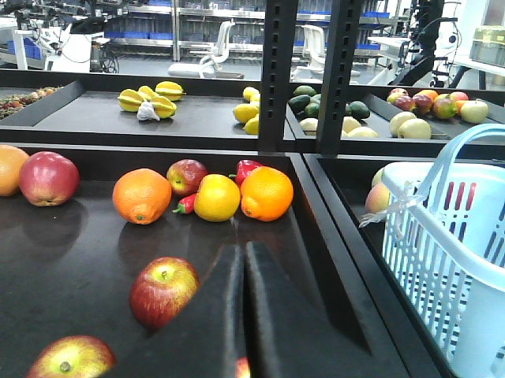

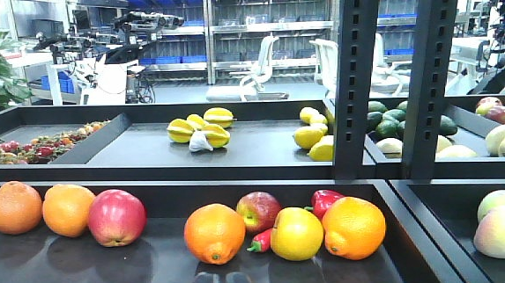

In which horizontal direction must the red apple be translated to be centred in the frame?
Right
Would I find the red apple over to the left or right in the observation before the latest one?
Left
